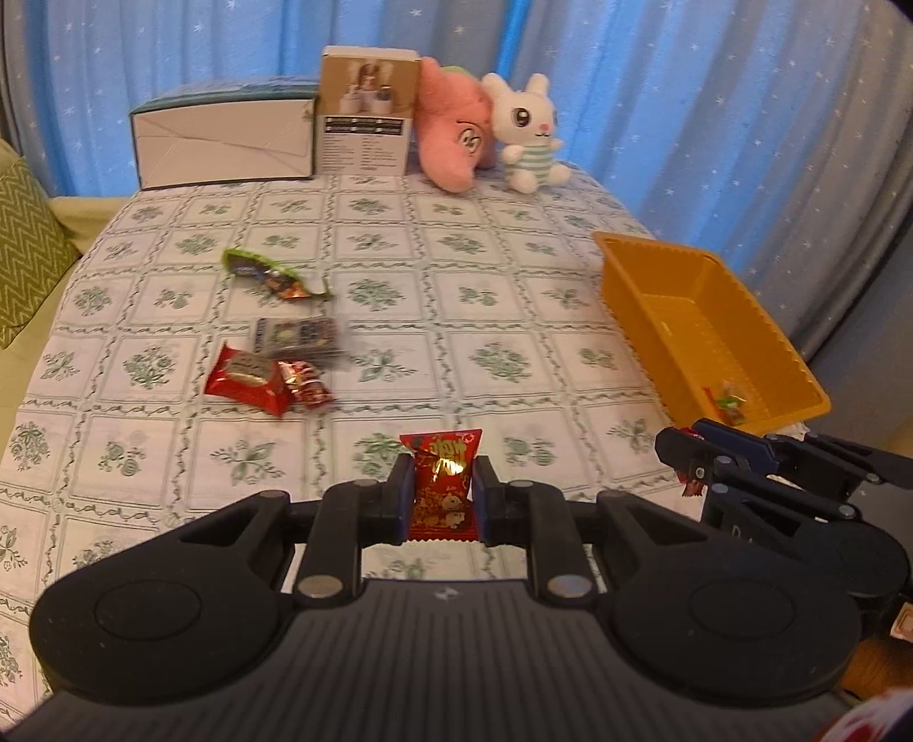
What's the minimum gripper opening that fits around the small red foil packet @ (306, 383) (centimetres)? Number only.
2.6

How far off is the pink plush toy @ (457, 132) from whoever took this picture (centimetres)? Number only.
55.4

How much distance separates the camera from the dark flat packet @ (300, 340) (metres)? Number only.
0.313

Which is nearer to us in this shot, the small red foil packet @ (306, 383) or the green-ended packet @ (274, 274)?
small red foil packet

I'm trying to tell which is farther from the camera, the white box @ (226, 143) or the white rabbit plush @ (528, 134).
white rabbit plush

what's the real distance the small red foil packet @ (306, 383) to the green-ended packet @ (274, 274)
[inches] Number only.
5.0

